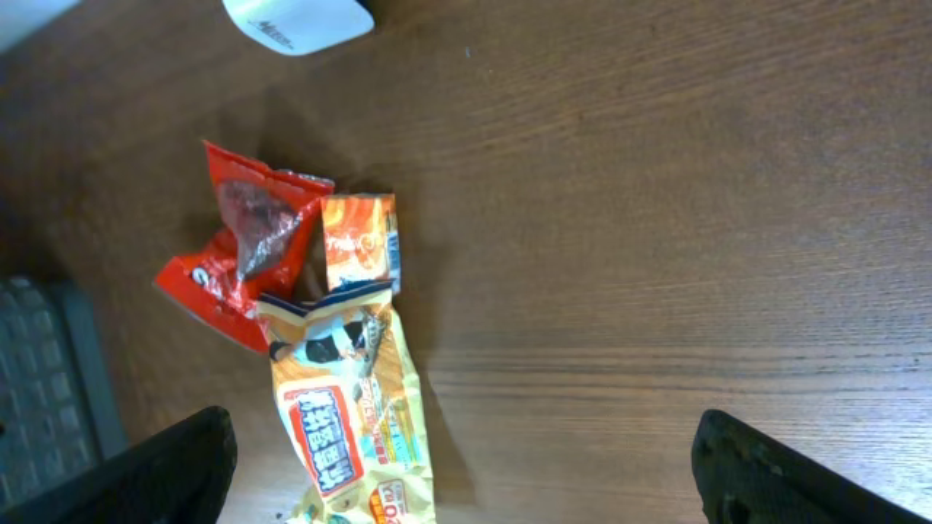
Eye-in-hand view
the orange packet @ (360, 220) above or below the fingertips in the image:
above
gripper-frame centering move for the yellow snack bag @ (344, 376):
left by 8.5 centimeters; down by 14.4 centimeters
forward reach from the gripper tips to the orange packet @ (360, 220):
24.3 centimeters
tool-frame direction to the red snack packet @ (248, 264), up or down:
down
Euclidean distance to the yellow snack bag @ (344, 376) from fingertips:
26.1 centimeters
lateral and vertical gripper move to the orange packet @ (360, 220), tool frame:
left by 7.3 centimeters; down by 4.2 centimeters
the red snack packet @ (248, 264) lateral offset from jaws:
left by 16.5 centimeters
